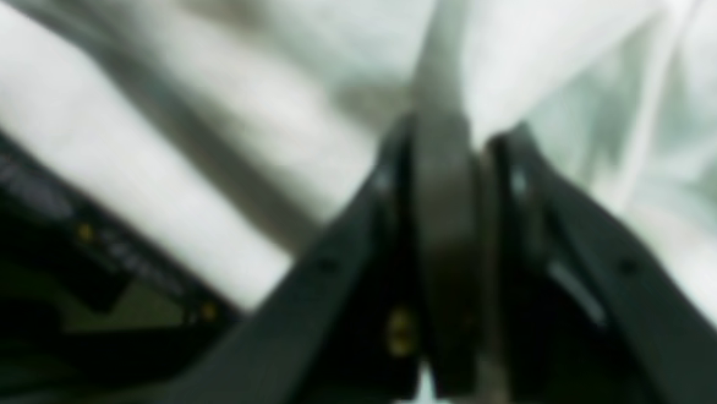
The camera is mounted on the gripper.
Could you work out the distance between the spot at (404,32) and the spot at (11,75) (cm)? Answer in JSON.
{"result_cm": 8.3}

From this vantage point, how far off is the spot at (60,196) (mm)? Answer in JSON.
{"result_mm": 174}

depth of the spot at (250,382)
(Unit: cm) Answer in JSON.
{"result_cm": 6.9}

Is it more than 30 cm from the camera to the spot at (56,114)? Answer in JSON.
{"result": false}

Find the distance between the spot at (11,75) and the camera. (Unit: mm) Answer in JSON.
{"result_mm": 154}

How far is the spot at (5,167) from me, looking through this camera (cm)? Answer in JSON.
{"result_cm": 18.0}

